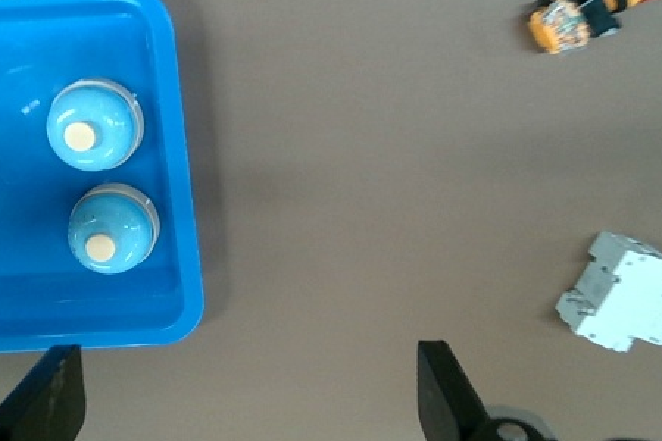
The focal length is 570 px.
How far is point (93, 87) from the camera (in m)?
0.376
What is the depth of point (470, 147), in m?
0.411
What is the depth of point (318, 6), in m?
0.386
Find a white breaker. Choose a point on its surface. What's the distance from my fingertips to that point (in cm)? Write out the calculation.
Where the fingertips would meet: pixel (249, 353), depth: about 16.4 cm
White breaker: pixel (628, 297), depth: about 40.5 cm
Forward = object depth - fingertip depth = 40.5 - 16.4 = 24.1 cm
Right of the fingertips: about 25.6 cm
Down from the fingertips: about 4.9 cm
Total distance = sqrt(forward^2 + right^2 + down^2) = sqrt(24.1^2 + 25.6^2 + 4.9^2) = 35.5 cm
